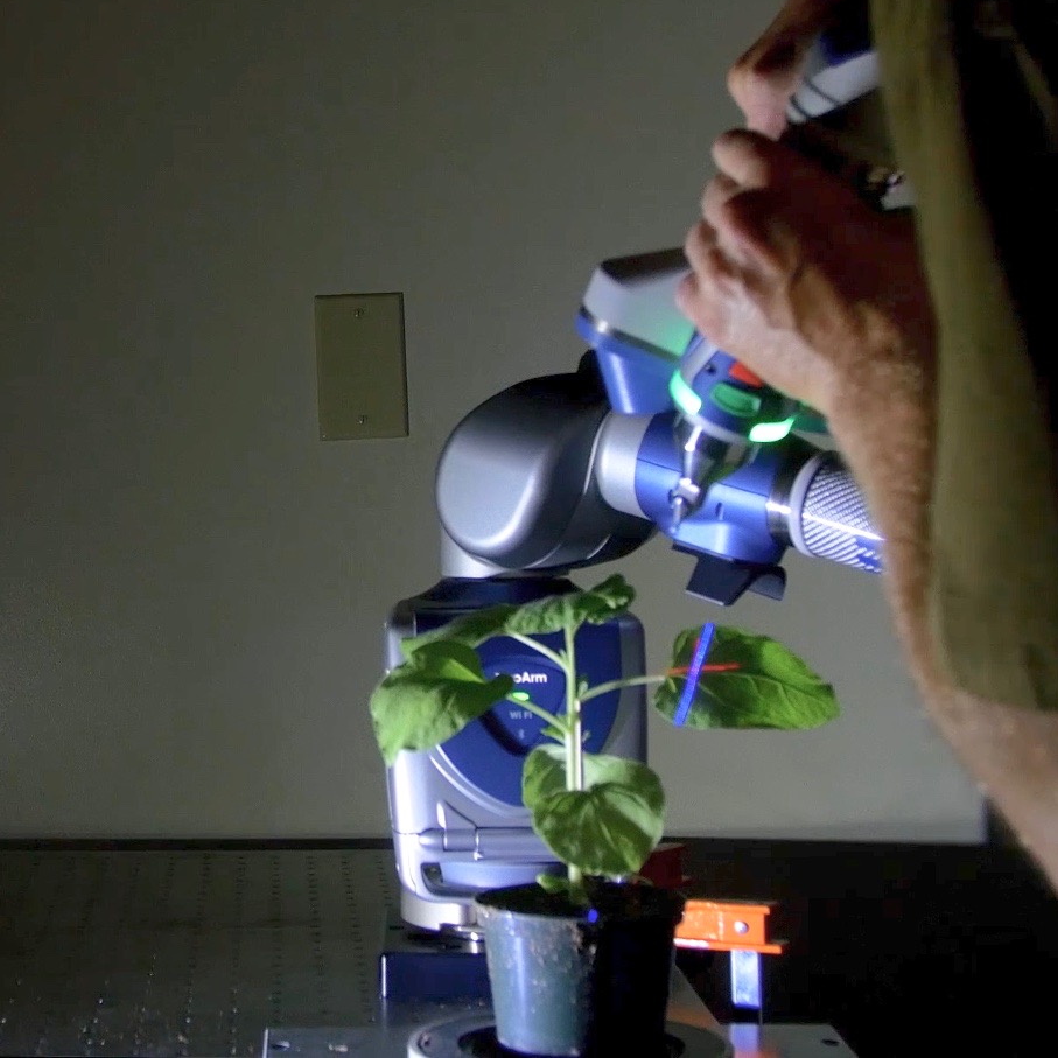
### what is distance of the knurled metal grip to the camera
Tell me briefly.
Around 1.13 m.

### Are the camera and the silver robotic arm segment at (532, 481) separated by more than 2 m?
no

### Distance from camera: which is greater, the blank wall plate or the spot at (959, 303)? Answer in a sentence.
The more distant is the blank wall plate.

